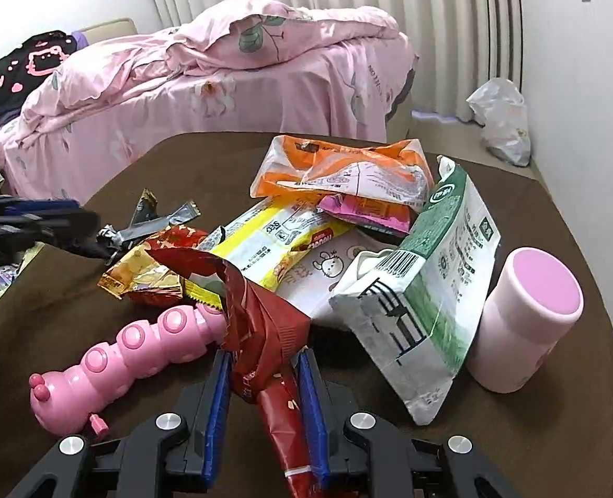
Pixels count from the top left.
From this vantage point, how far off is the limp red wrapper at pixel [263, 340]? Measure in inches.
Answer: 4.2 in
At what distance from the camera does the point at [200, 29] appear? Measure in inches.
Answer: 18.3 in
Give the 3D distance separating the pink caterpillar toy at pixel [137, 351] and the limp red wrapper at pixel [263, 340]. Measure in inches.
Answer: 3.3 in
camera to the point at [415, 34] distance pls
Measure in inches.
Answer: 64.7 in
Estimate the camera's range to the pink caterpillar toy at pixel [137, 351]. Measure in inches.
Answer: 5.6 in
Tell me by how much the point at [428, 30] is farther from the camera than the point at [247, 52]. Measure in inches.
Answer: 46.6 in
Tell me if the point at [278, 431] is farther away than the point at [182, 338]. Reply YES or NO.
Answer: NO
